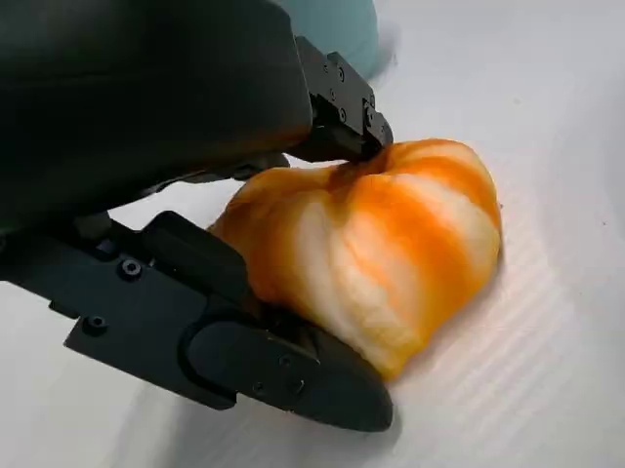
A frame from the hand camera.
- nearest to cam (the orange-and-white striped bread roll at column 376, row 245|the surface at column 492, row 175): orange-and-white striped bread roll at column 376, row 245
- distance from camera to the surface at column 468, row 271 (m): 0.11
- the surface at column 549, row 392 range from camera (m): 0.10
- real distance the surface at column 304, row 361 to the orange-and-white striped bread roll at column 376, row 245 (m): 0.04
